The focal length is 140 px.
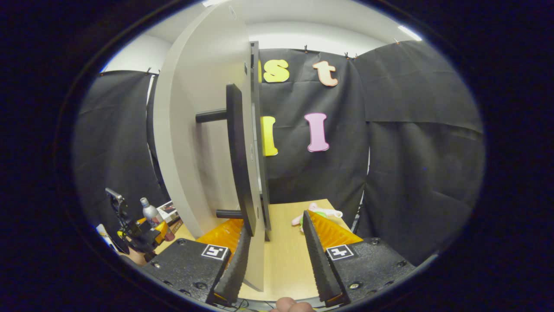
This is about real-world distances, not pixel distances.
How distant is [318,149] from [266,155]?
32.3 centimetres

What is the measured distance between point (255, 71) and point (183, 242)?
444mm

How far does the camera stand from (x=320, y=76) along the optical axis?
70.4 centimetres

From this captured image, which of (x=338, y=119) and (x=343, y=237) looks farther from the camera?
(x=338, y=119)

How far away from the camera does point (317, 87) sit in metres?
0.732

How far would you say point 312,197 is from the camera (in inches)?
36.46

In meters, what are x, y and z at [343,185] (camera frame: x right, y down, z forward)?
(0.466, 0.207, 0.903)

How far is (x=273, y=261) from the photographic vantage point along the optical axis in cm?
41.9

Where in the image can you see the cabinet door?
(203, 129)

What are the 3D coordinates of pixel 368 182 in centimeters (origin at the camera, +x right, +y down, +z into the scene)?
(66.6, 19.4, 87.4)

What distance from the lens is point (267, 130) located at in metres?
0.804

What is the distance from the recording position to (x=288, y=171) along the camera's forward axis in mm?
872

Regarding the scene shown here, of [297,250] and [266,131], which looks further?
[266,131]

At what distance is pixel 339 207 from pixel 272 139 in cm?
76.8

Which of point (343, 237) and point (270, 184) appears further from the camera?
point (270, 184)

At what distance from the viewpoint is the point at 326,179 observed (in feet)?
2.921

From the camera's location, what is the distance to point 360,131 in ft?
2.631
